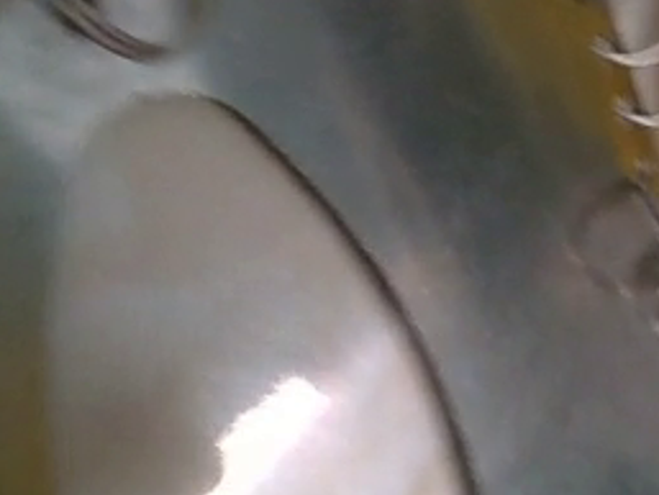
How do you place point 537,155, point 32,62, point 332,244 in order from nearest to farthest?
point 32,62
point 332,244
point 537,155

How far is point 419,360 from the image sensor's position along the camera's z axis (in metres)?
0.127

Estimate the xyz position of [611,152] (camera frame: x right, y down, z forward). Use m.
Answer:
(0.042, -0.014, 0.147)

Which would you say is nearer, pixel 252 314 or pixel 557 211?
pixel 252 314

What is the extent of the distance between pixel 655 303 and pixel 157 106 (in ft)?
0.296

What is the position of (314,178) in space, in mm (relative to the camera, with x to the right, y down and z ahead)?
(-2, -8, 116)

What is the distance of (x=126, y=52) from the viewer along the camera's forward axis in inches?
3.99

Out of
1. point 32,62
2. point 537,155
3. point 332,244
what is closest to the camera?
point 32,62

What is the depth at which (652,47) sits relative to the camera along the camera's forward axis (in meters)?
0.152

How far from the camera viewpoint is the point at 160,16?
0.103m

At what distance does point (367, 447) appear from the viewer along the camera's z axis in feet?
0.403

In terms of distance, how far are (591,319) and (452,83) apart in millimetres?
44

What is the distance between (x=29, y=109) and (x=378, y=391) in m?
0.053

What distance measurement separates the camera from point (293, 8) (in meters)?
0.112

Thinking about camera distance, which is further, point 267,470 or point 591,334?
point 591,334

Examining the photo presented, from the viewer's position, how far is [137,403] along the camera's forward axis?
104 mm

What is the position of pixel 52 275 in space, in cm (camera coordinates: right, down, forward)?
(-2.6, 0.3, 9.8)

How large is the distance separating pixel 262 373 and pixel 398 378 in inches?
0.79

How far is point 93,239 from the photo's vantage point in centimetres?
10.0

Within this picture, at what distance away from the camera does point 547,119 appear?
13.8 cm

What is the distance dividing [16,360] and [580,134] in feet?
0.277

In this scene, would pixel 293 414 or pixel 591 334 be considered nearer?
pixel 293 414
